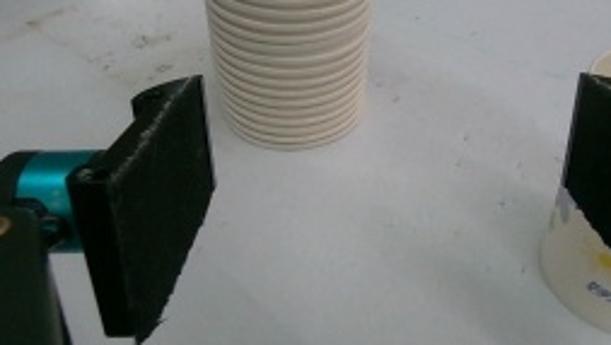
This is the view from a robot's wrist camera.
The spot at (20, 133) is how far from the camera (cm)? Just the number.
25.4
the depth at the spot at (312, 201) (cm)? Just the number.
22.4
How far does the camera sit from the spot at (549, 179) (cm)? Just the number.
23.1
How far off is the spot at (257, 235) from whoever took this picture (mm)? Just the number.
213
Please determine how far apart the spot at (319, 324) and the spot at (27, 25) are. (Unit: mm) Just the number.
259
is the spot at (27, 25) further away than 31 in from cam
No.
